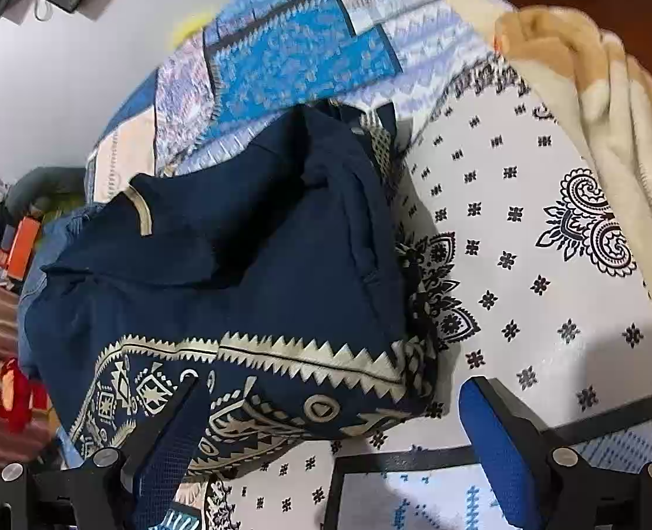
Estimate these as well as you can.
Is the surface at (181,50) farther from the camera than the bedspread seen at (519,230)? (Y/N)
Y
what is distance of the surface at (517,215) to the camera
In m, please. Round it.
It's 0.12 meters away.
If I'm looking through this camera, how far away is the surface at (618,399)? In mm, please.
71 millimeters or so.
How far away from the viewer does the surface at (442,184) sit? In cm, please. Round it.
Roughly 16 centimeters from the viewpoint.
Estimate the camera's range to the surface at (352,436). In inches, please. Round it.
The surface at (352,436) sits about 5 inches away.
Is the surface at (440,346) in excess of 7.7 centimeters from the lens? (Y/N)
Y
